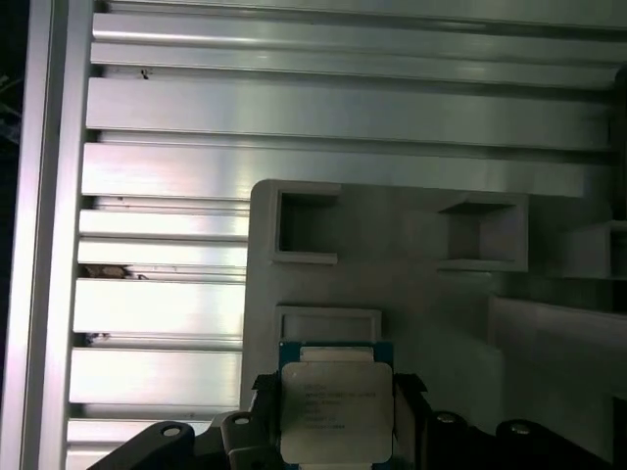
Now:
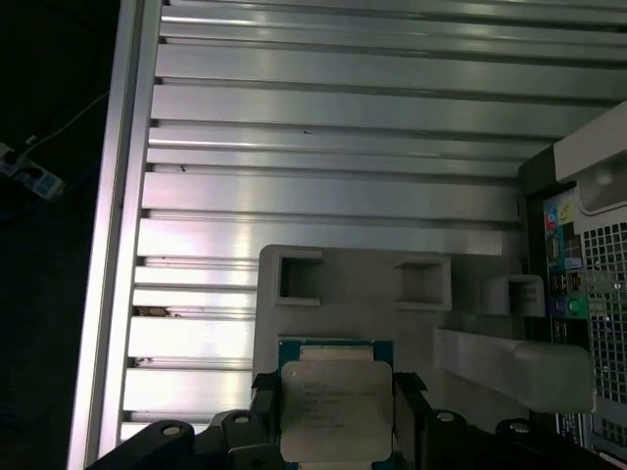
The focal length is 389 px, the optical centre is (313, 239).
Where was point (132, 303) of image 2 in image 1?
[77, 259]
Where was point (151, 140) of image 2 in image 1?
[96, 31]
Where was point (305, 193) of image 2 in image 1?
[315, 108]
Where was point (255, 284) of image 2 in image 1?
[245, 234]
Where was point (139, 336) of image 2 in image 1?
[89, 304]
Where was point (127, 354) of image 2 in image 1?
[73, 329]
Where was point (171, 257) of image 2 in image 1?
[131, 197]
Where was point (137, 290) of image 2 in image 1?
[84, 242]
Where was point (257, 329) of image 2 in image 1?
[248, 296]
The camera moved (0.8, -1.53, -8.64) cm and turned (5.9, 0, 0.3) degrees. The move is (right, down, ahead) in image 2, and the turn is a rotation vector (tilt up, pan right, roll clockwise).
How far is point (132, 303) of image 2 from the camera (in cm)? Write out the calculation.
In image 1: (77, 259)
Lens distortion: small
With the camera's turn undone = (77, 259) rotated by (-5.9, 0, -0.3) degrees = (75, 301)
Disparity in x = 75 - 132 = -57 px
Pixels from centre = 75 - 313 = -238 px
Depth = (focal length × move right - pixels from centre × move ahead) / disparity = (389 × 0.8 - (-238) × (-8.64)) / (-57) = (311.2 - 2056.32) / (-57) = -1745.12 / (-57) = 30.6 cm
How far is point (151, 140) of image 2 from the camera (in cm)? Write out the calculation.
In image 1: (96, 31)
Lens distortion: small
With the camera's turn undone = (96, 31) rotated by (-5.9, 0, -0.3) degrees = (105, 81)
Disparity in y = 81 - 140 = -59 px
Pixels from centre = 81 - 239 = -158 px
Depth = (focal length × move down - pixels from centre × move ahead) / disparity = (389 × (-1.53) - (-158) × (-8.64)) / (-59) = (-595.17 - 1365.12) / (-59) = -1960.29 / (-59) = 33.2 cm
